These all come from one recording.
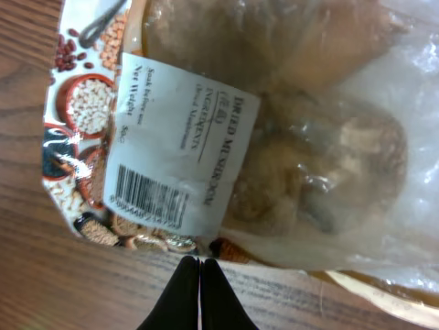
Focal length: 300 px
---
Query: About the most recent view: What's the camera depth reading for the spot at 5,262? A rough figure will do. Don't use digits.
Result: fifteen centimetres
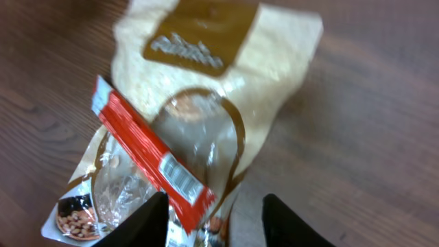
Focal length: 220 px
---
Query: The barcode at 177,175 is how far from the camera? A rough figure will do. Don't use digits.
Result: fourteen centimetres
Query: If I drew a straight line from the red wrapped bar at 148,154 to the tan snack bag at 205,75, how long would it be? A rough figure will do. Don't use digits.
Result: seven centimetres
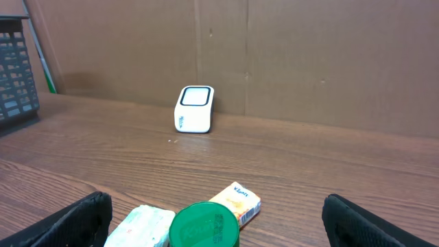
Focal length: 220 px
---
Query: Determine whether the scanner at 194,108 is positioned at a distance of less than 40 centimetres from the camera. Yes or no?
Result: no
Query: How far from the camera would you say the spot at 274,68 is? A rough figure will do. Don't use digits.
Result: fifty-seven centimetres
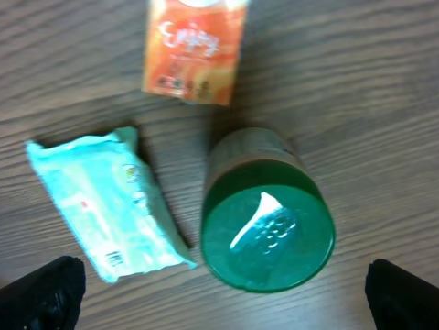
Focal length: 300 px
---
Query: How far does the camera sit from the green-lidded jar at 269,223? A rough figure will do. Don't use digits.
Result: fourteen centimetres
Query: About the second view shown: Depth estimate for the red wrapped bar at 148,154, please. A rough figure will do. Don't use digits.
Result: fifteen centimetres
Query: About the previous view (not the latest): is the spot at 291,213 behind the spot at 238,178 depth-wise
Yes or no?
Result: no
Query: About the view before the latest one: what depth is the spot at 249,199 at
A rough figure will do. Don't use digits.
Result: thirty-two centimetres
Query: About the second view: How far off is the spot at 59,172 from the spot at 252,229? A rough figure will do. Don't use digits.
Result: twenty-one centimetres
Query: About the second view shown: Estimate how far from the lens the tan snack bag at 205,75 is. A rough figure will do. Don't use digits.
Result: fifteen centimetres
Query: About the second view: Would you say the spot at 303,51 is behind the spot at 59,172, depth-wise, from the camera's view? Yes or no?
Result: no
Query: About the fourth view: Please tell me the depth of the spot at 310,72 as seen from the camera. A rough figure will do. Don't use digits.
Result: nineteen centimetres
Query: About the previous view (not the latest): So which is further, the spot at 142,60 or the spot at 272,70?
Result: the spot at 142,60
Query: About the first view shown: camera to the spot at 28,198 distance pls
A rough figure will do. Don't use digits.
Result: thirteen centimetres
